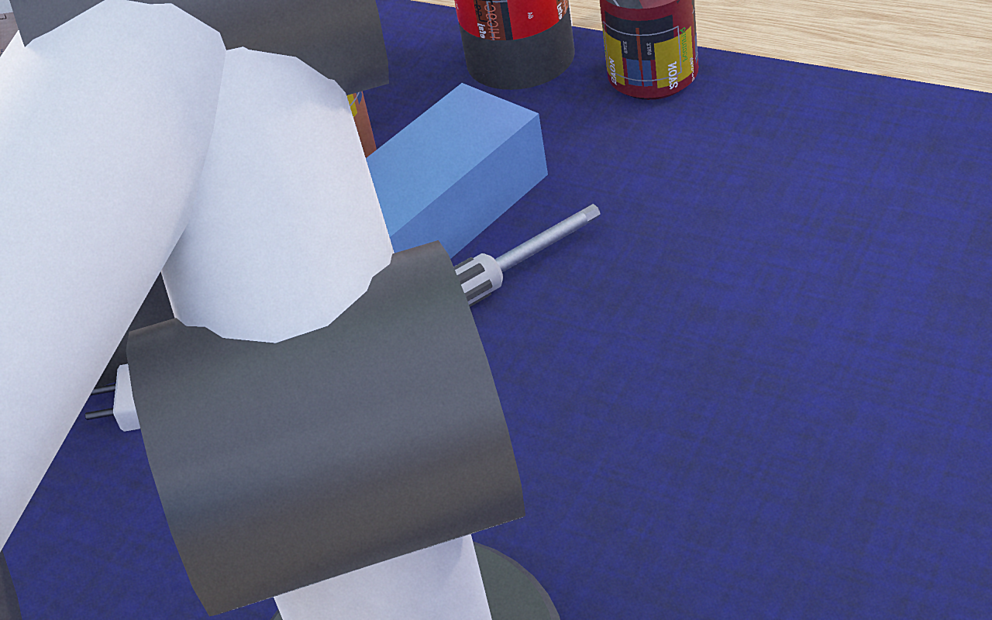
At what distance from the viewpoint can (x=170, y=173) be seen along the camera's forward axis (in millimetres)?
511

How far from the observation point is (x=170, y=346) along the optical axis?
532 millimetres

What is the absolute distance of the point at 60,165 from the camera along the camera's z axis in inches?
19.14

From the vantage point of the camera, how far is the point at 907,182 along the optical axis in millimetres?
908

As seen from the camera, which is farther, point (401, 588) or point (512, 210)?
point (512, 210)

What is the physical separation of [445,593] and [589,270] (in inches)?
13.09

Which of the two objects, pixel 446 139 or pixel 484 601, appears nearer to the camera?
pixel 484 601

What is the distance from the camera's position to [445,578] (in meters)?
0.593

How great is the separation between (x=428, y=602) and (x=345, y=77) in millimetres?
203

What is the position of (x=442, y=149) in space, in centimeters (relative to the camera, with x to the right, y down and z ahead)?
(-3.2, -9.7, 91.7)

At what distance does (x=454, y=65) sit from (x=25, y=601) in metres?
0.479

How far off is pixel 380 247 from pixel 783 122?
1.575ft

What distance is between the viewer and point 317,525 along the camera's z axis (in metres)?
0.522

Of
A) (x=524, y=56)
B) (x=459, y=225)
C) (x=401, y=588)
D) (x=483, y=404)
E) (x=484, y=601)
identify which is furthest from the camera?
(x=524, y=56)

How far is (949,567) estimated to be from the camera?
0.710 m

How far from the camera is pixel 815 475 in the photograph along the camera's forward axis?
76.0cm

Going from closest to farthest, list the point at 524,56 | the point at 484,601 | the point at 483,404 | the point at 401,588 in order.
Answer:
the point at 483,404
the point at 401,588
the point at 484,601
the point at 524,56

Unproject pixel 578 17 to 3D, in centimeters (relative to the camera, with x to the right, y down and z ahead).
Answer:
(11.8, -42.0, 218.6)

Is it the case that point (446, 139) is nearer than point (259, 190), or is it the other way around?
point (259, 190)

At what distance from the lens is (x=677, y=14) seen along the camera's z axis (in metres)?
0.957

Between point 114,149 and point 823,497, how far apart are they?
408mm

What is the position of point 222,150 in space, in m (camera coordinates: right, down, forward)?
(-0.094, -0.055, 0.526)

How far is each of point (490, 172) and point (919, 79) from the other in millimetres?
1211
